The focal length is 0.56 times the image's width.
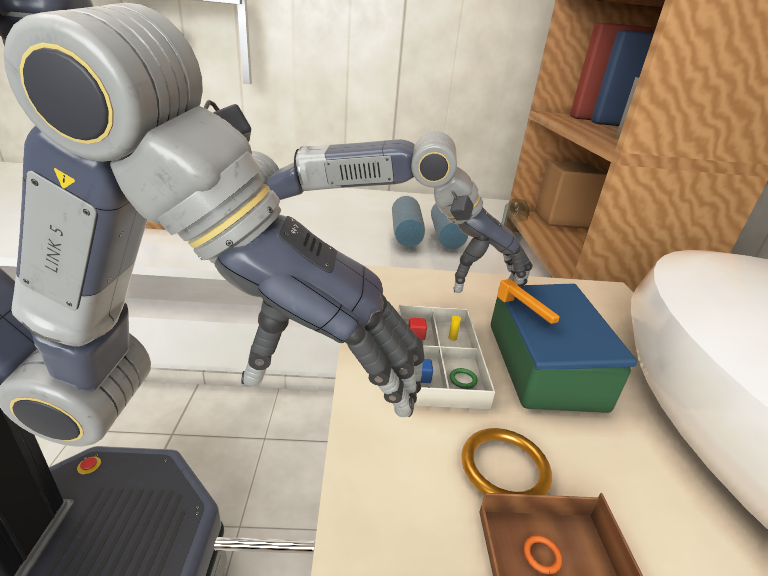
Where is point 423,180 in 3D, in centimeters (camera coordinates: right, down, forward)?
(5.7, -15.6, 63.8)

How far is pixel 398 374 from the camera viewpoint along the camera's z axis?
302mm

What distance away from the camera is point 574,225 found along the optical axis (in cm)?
175.1

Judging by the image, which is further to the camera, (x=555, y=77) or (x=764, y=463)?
(x=555, y=77)

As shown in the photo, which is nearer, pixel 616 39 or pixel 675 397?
pixel 675 397

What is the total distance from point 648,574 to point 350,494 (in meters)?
0.321

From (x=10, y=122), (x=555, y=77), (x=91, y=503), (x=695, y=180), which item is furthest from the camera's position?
(x=10, y=122)

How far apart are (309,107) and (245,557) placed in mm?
1884

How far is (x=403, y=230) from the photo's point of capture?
1604 millimetres

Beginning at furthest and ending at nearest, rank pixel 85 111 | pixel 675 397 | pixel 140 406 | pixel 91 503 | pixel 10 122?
pixel 10 122
pixel 140 406
pixel 91 503
pixel 675 397
pixel 85 111

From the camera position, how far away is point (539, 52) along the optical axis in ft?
6.721

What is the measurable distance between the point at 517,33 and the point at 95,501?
2304 mm

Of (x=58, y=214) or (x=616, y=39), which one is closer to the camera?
(x=58, y=214)

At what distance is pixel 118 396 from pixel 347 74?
6.640 ft

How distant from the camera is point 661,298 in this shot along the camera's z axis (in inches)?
26.43

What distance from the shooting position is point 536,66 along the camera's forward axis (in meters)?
2.078

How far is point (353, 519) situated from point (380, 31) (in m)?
2.082

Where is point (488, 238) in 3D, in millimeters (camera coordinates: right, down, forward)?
(163, -77, 684)

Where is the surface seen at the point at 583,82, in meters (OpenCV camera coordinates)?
(0.696, -0.717, 1.530)

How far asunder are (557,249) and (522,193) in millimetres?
407

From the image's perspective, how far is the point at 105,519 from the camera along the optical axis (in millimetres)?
923

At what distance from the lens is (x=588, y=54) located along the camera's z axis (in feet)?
4.941

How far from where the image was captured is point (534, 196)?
1.866 metres
